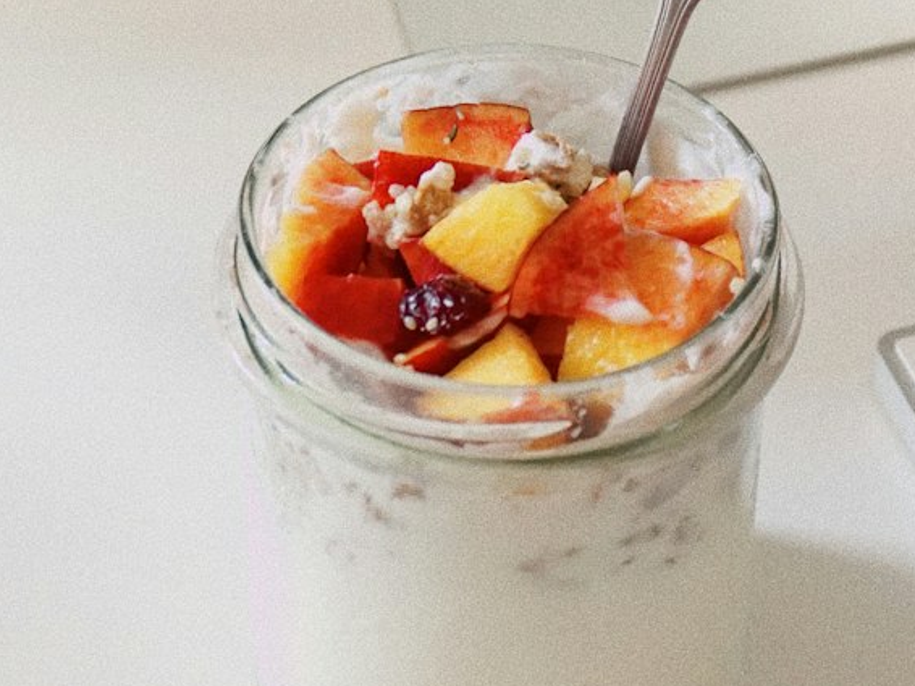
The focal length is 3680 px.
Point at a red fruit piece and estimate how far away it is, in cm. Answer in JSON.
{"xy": [320, 224], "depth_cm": 56.6}
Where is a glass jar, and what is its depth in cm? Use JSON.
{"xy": [500, 521], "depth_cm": 54.5}
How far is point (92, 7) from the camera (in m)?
0.751
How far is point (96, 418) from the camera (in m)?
0.651
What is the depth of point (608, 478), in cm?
54.5
